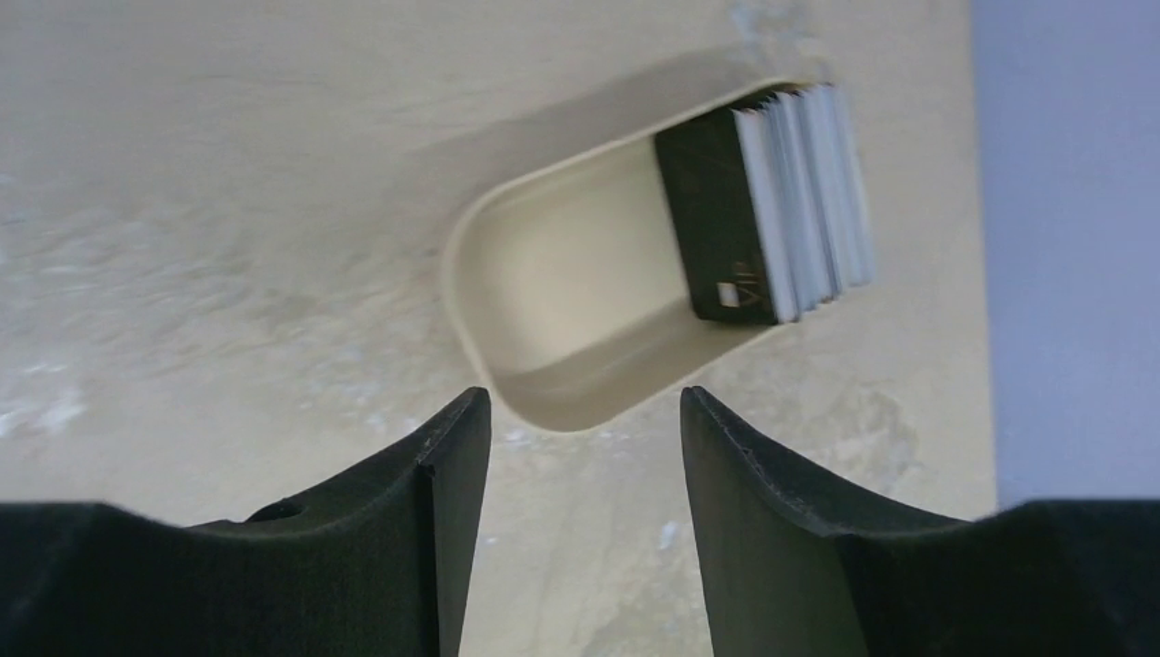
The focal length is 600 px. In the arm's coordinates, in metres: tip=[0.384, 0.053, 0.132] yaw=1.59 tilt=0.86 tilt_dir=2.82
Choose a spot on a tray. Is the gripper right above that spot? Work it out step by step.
Tray: pixel (562, 288)
Spot straight below the gripper: (490, 348)
Error right in the image ~ 0.033 m
Error up in the image ~ 0.025 m
Image right, in the arm's axes = (cos(yaw), sin(yaw)) = (cos(1.59), sin(1.59)) = (-0.019, 1.000)
Image up, in the arm's axes = (-sin(yaw), cos(yaw)) = (-1.000, -0.019)
Move = error right * image right + error up * image up = 0.033 * (-0.019, 1.000) + 0.025 * (-1.000, -0.019) = (-0.026, 0.033) m
New position = tip + move = (0.384, 0.053) + (-0.026, 0.033) = (0.358, 0.086) m
Length of the move = sqrt((-0.026)**2 + 0.033**2) = 0.042 m
Lined up (within 0.02 m)? 0.042 >= 0.02, so no
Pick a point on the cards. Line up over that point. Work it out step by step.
Cards: pixel (766, 207)
Spot straight below the gripper: (490, 348)
Error right in the image ~ 0.099 m
Error up in the image ~ 0.057 m
Image right, in the arm's axes = (cos(yaw), sin(yaw)) = (cos(1.59), sin(1.59)) = (-0.019, 1.000)
Image up, in the arm's axes = (-sin(yaw), cos(yaw)) = (-1.000, -0.019)
Move = error right * image right + error up * image up = 0.099 * (-0.019, 1.000) + 0.057 * (-1.000, -0.019) = (-0.059, 0.098) m
New position = tip + move = (0.384, 0.053) + (-0.059, 0.098) = (0.325, 0.151) m
Length of the move = sqrt((-0.059)**2 + 0.098**2) = 0.114 m
Already lined up (within 0.02 m)? 0.114 >= 0.02, so no
